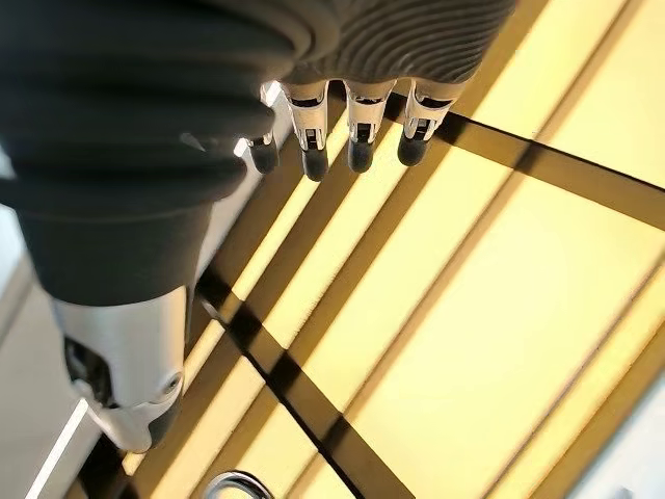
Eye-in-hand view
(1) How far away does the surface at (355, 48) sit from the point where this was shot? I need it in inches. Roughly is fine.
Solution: Depth: 3 inches.
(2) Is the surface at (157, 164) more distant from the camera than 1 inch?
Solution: Yes
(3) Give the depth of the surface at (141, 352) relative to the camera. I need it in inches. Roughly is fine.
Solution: The camera is 3 inches from the surface at (141, 352).
